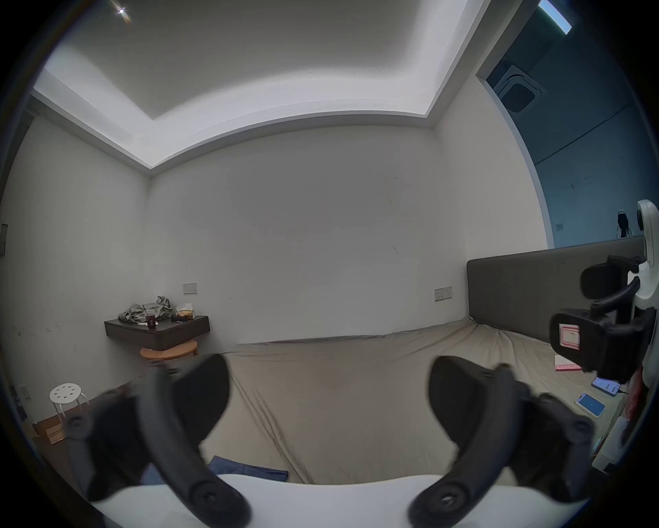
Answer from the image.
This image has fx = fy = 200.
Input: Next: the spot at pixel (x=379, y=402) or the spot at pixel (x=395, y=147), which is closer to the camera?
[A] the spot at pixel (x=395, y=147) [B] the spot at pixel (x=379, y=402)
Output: [B]
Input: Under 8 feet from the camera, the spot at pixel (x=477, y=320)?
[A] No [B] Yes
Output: [B]
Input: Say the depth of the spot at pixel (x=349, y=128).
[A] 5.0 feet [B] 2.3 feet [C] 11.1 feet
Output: [A]
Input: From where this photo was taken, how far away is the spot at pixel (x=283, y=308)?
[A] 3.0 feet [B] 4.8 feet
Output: [B]
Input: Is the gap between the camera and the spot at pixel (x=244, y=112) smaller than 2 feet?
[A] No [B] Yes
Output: [A]
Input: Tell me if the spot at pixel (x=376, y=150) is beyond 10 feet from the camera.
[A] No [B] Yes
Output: [A]
